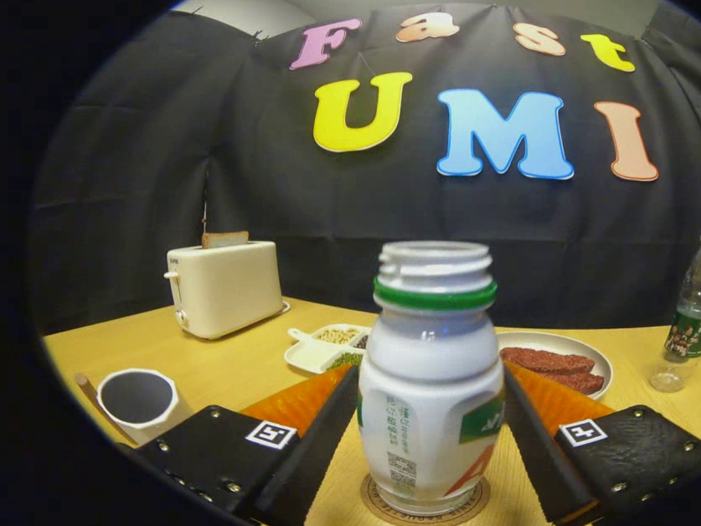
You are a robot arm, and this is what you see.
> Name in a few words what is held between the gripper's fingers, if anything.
A white plastic bottle
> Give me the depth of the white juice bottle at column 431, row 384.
0.082 m.
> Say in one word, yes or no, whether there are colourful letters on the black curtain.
Yes
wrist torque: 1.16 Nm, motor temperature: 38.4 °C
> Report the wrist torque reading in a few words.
1.16 Nm
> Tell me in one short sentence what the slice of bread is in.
The slice of bread is in the cream toaster.
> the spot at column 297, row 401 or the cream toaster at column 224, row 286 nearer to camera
The spot at column 297, row 401.
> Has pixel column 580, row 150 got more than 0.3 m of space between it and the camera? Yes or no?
Yes.
